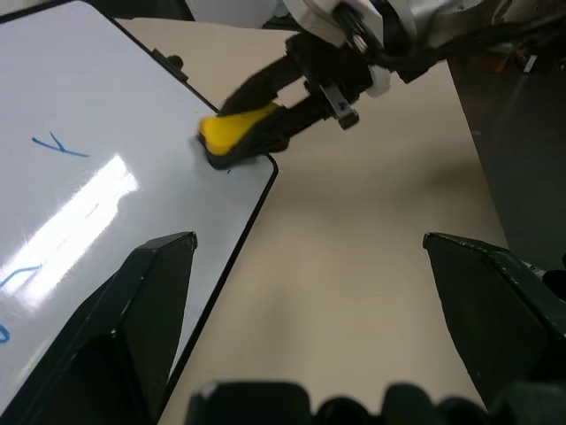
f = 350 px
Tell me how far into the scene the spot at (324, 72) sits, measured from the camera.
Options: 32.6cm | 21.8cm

21.8cm

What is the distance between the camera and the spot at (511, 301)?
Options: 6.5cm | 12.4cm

6.5cm

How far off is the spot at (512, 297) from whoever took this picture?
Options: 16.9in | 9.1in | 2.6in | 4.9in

2.6in

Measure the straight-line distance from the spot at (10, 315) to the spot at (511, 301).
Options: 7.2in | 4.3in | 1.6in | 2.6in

7.2in

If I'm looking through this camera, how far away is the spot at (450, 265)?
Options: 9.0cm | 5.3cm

9.0cm

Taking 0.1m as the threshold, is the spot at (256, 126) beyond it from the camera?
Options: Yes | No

Yes

